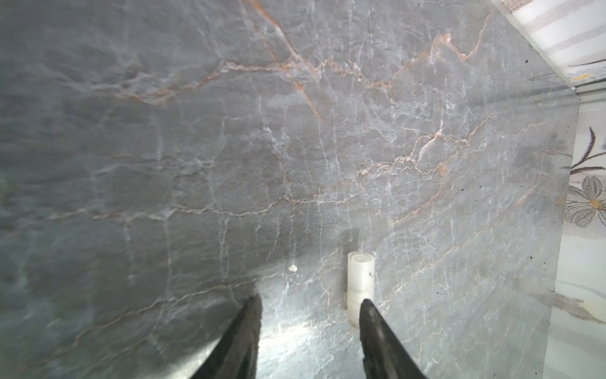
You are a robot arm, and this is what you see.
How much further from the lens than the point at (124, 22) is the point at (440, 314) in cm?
12.2 cm
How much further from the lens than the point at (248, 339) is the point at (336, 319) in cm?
4.7 cm
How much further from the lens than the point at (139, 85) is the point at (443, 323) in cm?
12.4 cm
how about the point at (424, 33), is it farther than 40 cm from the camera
nope
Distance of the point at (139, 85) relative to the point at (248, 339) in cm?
9.1 cm
